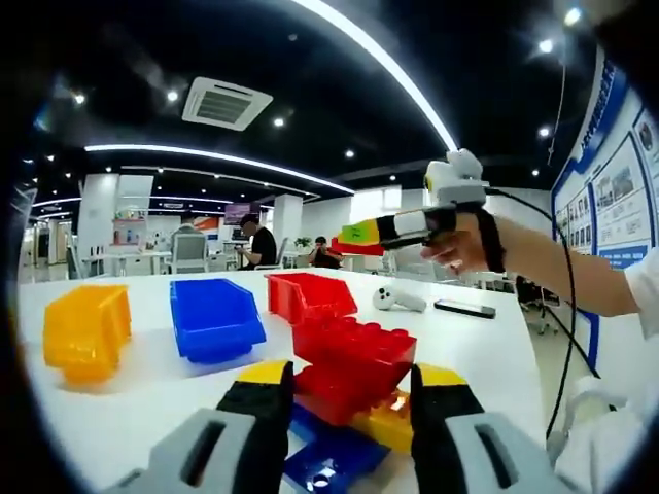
depth at the surface at [271, 110] - 2.25 meters.
farther from lens, the surface at [372, 190] or the surface at [401, 333] - The surface at [372, 190].
nearer of the surface at [349, 197] and the surface at [288, 99] - The surface at [288, 99].
the surface at [419, 269] depth value - 1.62 meters.
the surface at [173, 212] range from camera - 4.57 meters.
the surface at [372, 190]–the surface at [419, 269] distance - 4.33 meters.
